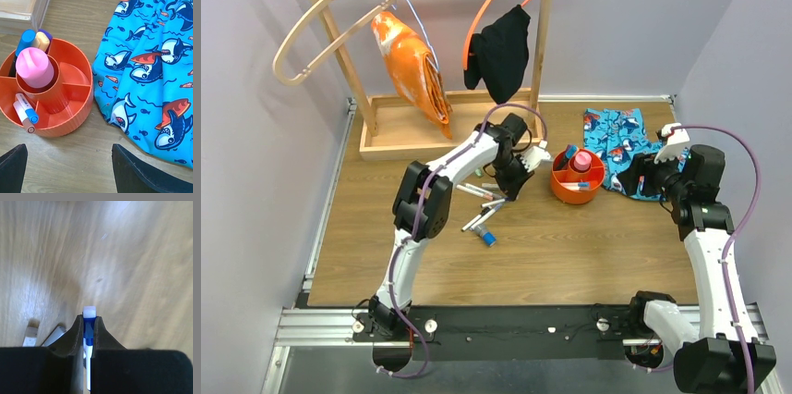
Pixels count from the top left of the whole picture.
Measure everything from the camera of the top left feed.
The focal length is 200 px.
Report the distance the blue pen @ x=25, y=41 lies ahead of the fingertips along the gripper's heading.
16.4 cm ahead.

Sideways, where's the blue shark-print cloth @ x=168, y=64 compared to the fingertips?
From here, 15.8 cm right.

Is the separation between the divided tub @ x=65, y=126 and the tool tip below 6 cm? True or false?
false

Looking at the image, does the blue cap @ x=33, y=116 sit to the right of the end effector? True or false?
false

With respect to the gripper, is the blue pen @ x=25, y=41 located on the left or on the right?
Pretty sure it's left.

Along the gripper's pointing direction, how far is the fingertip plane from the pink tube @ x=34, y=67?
12.2 cm in the pointing direction.

